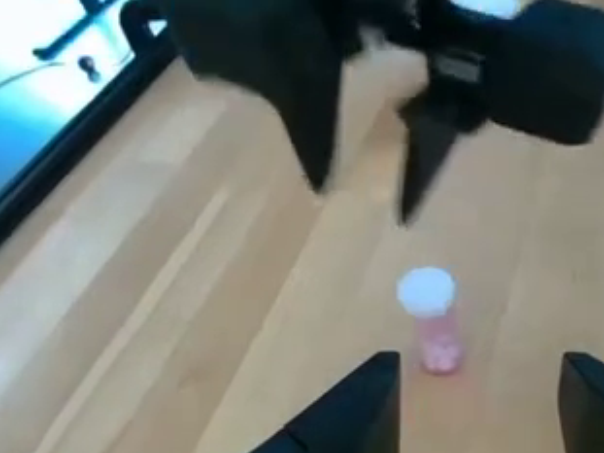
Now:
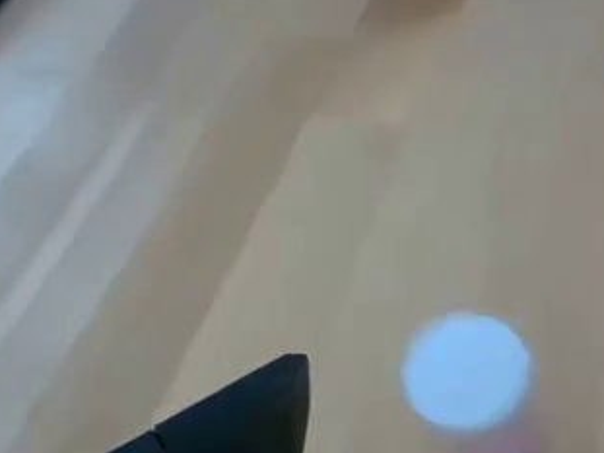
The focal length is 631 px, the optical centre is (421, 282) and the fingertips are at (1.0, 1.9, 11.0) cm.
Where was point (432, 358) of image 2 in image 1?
[410, 283]
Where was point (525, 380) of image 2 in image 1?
[453, 293]
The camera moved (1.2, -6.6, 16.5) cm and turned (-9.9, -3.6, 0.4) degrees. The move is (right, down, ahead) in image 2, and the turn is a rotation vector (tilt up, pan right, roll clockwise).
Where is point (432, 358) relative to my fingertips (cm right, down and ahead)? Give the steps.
Same point in image 1: (410, 283)
Lens distortion: small
Corrected for the turn = (410, 283) rotated by (9.9, 3.6, -0.4) degrees = (450, 173)
Parallax in y = 173 - 358 = -185 px
Pixels from centre = 173 - 282 = -109 px
Depth = (focal length * move down - pixels from centre * move ahead) / parallax = (631 * (-6.6) - (-109) * 16.5) / (-185) = (-4164.6 - (-1798.5)) / (-185) = -2366.1 / (-185) = 12.8 cm
Right of the camera = (x - centre x) * depth / focal length = (432 - 421) * 12.8 / 631 = 0.2 cm
Down from the camera = (y - centre y) * depth / focal length = (358 - 282) * 12.8 / 631 = 1.5 cm
From the fingertips = (right, down, depth) - fingertips = (0.2, 1.5, 12.8) - (1.0, 1.9, 11.0) = (-0.8, -0.4, 1.8) cm
Between the fingers? no
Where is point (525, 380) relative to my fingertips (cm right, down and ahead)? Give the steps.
Same point in image 1: (453, 293)
Lens distortion: small
Corrected for the turn = (453, 293) rotated by (9.9, 3.6, -0.4) degrees = (493, 183)
Parallax in y = 183 - 380 = -197 px
Pixels from centre = 183 - 282 = -99 px
Depth = (focal length * move down - pixels from centre * move ahead) / parallax = (631 * (-6.6) - (-99) * 16.5) / (-197) = (-4164.6 - (-1633.5)) / (-197) = -2531.1 / (-197) = 12.8 cm
Right of the camera = (x - centre x) * depth / focal length = (525 - 421) * 12.8 / 631 = 2.1 cm
Down from the camera = (y - centre y) * depth / focal length = (380 - 282) * 12.8 / 631 = 2.0 cm
From the fingertips = (right, down, depth) - fingertips = (2.1, 2.0, 12.8) - (1.0, 1.9, 11.0) = (1.1, 0.1, 1.8) cm
Between the fingers? no
